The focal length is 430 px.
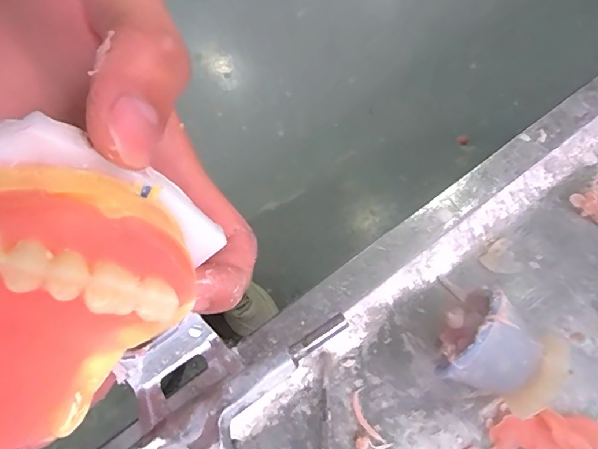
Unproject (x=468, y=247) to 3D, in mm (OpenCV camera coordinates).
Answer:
(90, 12, 226)

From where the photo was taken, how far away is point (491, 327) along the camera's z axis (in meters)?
0.164

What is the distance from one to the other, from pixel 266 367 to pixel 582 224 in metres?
0.198

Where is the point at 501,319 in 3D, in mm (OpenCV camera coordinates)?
(78, 37, 165)

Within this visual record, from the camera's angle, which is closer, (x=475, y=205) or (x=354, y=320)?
(x=354, y=320)

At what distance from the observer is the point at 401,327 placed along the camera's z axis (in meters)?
0.209

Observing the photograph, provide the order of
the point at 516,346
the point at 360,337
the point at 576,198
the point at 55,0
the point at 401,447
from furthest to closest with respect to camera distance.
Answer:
the point at 576,198
the point at 360,337
the point at 401,447
the point at 516,346
the point at 55,0

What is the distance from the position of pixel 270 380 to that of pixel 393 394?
0.095 m

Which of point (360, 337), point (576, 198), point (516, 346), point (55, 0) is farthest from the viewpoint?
point (576, 198)

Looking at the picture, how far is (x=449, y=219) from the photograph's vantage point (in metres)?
0.227

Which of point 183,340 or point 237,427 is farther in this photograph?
point 237,427

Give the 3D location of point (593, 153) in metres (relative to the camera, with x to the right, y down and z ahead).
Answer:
(0.173, -0.042, 0.250)

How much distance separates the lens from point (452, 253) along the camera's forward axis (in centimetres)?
22.4

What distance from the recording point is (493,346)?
0.163 metres

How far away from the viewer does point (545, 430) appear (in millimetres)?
181

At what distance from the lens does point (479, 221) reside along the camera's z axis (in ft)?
0.754

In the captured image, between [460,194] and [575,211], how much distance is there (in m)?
0.062

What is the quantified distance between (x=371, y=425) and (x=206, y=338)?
0.327 ft

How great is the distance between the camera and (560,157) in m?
0.246

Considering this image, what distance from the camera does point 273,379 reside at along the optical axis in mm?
125

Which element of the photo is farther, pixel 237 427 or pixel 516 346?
pixel 237 427

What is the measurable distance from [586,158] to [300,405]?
213 millimetres

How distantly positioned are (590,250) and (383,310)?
0.115m
